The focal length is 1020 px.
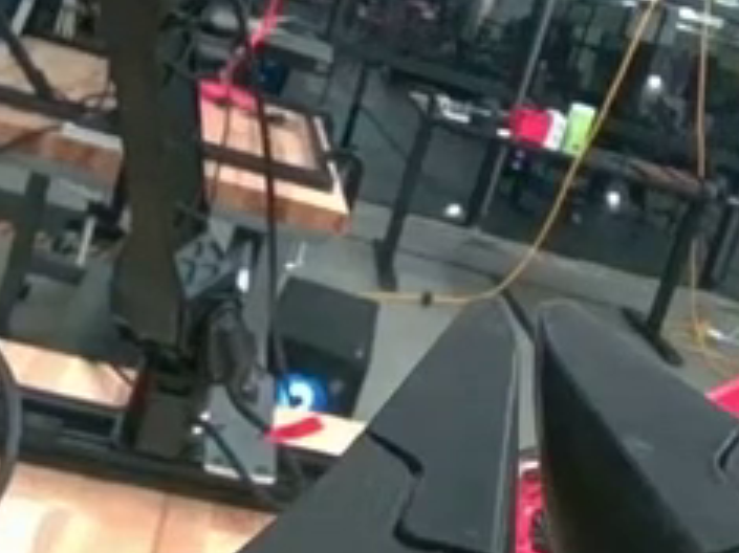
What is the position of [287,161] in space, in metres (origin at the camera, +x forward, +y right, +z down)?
(1.953, -0.153, -0.221)

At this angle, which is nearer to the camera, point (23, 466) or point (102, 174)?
point (23, 466)

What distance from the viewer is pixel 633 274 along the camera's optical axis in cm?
488.1

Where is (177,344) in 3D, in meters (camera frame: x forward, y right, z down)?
(0.694, -0.125, 0.043)

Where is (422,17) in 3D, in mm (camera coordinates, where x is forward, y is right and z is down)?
(4546, 241, -1175)

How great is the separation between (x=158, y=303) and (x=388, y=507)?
0.629m

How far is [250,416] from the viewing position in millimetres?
764

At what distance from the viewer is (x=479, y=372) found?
86 millimetres

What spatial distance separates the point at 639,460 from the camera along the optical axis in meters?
0.074

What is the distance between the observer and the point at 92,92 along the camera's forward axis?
6.265 feet

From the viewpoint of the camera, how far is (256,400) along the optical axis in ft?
2.487

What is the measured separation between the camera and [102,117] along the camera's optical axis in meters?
1.779

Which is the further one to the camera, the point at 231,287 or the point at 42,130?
the point at 42,130

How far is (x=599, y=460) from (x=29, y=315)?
8.481 feet

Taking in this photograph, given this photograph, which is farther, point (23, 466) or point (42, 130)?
point (42, 130)

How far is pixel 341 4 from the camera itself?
178.48 inches

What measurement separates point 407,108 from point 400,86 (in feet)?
0.343

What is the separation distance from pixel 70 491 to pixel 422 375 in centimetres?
66.0

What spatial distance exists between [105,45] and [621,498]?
1.817 feet

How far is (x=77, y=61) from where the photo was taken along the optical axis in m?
2.144

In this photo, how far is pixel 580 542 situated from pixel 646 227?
16.100ft
